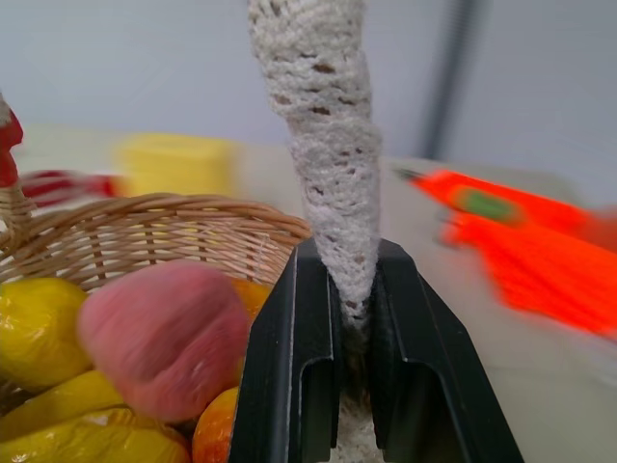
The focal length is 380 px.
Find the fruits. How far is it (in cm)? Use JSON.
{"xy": [153, 339], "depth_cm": 14.7}
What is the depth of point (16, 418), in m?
0.168
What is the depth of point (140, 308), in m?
0.150
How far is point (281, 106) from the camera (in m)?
0.061
